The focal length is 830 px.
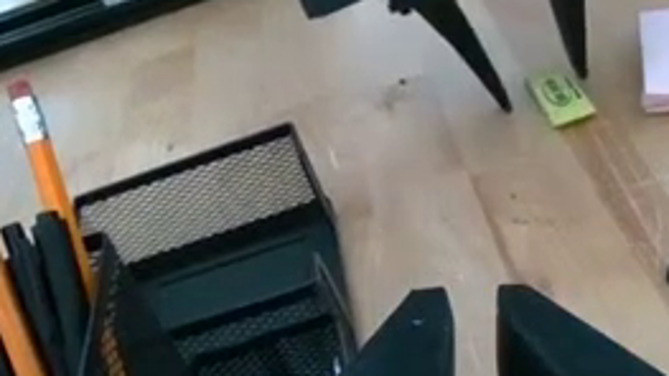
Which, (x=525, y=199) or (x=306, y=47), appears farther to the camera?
(x=306, y=47)

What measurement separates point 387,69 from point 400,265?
0.518 feet

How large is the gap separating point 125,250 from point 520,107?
0.665 ft

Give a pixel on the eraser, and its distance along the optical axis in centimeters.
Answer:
[558, 97], 39.3 centimeters

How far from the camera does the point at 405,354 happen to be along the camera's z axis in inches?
3.27

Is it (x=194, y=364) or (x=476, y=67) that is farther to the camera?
(x=476, y=67)

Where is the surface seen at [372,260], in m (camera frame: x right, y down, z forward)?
(0.017, 0.031, 0.354)

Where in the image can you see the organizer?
(166,336)

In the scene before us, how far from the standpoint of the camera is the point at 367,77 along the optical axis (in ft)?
1.545

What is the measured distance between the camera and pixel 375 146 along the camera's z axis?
0.418 meters

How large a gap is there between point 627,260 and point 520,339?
237mm

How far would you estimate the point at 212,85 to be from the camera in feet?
1.715

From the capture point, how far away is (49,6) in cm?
68.6

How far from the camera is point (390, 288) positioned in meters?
0.339

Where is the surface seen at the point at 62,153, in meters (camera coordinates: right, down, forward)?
(-0.166, -0.021, 0.518)

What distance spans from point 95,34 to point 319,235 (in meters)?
0.348

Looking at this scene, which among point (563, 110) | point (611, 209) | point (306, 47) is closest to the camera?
point (611, 209)

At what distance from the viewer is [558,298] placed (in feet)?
0.999

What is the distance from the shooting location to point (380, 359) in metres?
0.082
